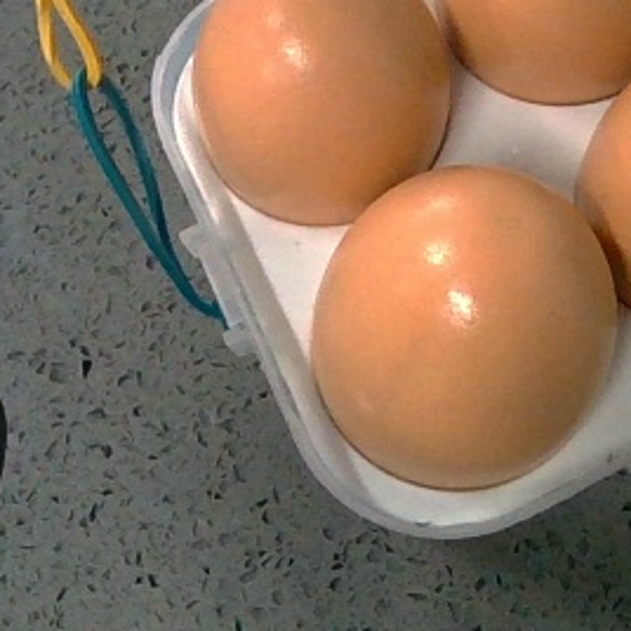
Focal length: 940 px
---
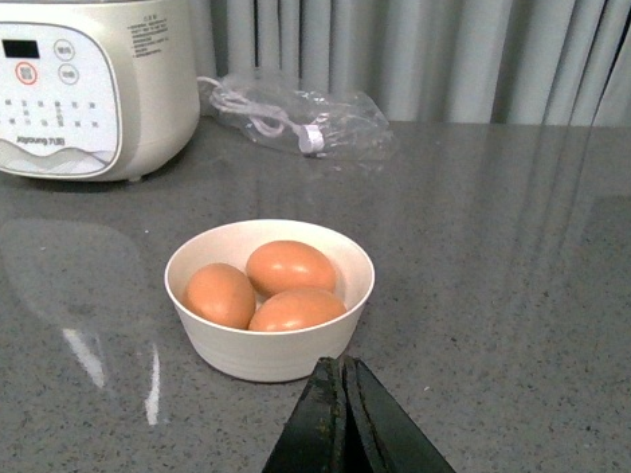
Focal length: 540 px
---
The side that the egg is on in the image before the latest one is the right.
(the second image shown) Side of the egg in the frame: left.
